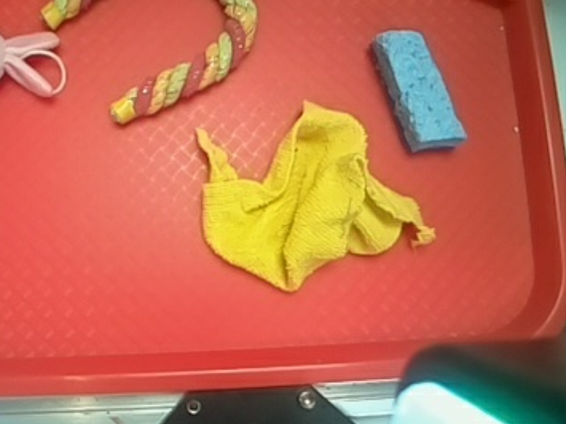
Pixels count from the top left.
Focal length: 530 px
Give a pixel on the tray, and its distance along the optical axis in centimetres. column 201, row 310, 28 cm
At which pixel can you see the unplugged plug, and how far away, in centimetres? There isn't an unplugged plug in this view.
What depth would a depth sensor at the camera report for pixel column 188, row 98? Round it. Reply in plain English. The range from the camera to pixel column 188, row 98 is 29 cm.
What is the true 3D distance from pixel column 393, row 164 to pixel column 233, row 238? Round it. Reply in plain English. The distance separating pixel column 393, row 164 and pixel column 233, row 238 is roughly 10 cm.
